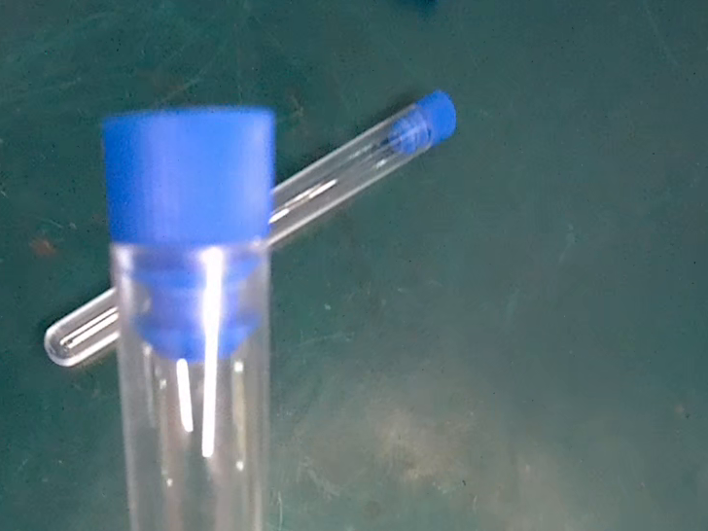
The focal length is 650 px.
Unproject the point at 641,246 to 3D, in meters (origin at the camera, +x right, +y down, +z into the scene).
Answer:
(0.105, -0.003, 0.287)

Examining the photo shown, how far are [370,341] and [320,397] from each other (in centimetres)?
2.6

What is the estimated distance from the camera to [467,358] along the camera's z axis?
25.3 centimetres

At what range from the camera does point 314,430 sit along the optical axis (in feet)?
0.743

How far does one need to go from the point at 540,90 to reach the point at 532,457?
128mm

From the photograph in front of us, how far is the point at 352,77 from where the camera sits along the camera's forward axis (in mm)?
255

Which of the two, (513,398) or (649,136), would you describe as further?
(649,136)

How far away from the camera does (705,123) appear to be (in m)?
0.307

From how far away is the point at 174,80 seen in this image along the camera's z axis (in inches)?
9.07

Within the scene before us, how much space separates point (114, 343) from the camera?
0.206m

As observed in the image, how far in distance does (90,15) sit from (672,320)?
0.239 m

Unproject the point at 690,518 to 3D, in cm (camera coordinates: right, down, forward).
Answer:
(12.8, 9.5, 27.6)

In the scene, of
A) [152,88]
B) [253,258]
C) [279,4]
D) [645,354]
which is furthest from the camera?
[645,354]

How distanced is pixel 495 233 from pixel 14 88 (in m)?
0.176

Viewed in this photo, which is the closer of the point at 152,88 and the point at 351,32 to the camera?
the point at 152,88

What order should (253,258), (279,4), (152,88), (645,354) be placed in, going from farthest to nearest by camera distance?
1. (645,354)
2. (279,4)
3. (152,88)
4. (253,258)

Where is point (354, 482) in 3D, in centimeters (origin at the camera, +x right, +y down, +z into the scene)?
(0.0, 7.2, 22.8)

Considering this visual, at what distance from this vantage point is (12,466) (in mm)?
186

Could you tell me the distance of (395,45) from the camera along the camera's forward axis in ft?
0.862

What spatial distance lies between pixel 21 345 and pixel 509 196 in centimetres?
18.3

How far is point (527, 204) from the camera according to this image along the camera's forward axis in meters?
0.272

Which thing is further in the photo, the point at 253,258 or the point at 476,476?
the point at 476,476

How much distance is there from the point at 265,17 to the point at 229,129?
0.194 m
